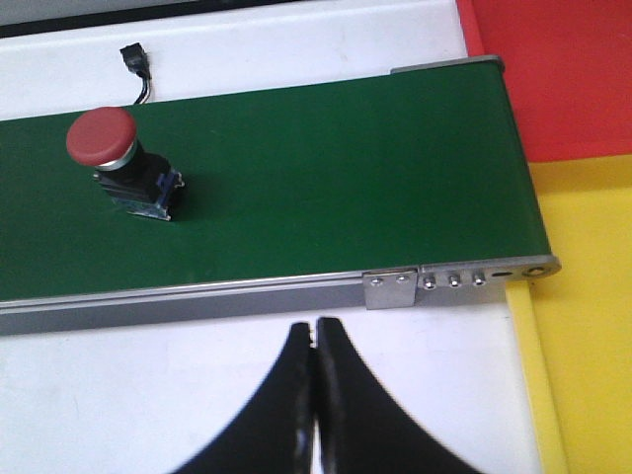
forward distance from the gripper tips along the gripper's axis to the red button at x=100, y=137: 16.0 centimeters
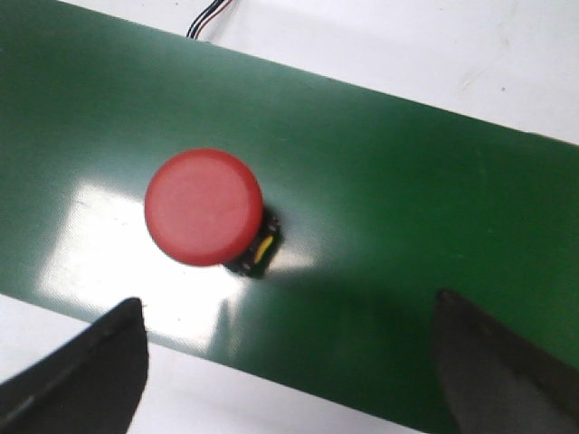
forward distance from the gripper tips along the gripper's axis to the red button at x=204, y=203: 2.9 centimeters
